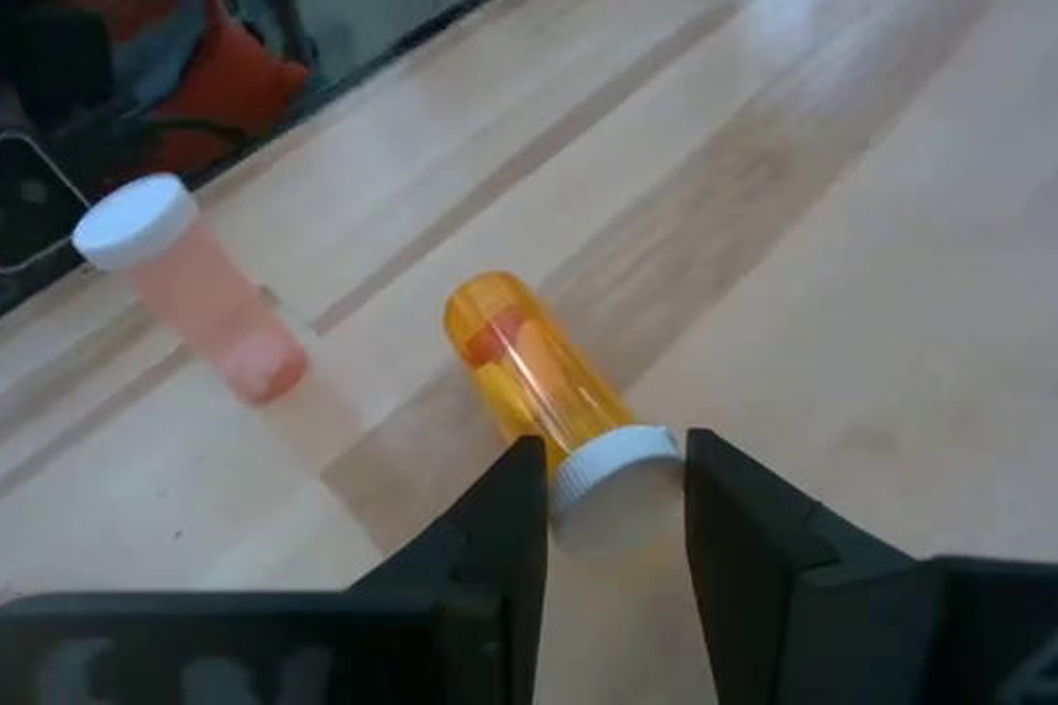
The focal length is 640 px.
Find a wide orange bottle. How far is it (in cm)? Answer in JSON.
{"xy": [613, 456], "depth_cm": 10.1}
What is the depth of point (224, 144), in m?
0.306
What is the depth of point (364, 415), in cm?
17.4
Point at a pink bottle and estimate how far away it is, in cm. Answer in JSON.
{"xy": [142, 236], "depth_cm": 14.0}
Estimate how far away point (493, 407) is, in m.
0.130
